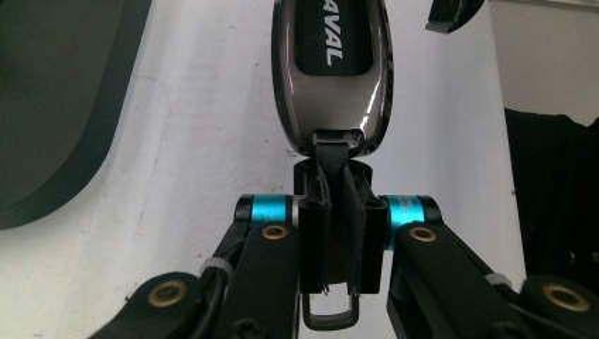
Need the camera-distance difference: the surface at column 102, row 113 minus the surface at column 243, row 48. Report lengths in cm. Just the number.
-3.9

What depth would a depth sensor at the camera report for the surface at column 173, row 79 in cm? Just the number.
24.9

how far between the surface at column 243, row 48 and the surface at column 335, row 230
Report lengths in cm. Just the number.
21.6

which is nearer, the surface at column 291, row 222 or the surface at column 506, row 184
surface at column 291, row 222

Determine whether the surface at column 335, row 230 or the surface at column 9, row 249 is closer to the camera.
surface at column 335, row 230

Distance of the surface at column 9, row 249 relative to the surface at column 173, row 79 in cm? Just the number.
16.6

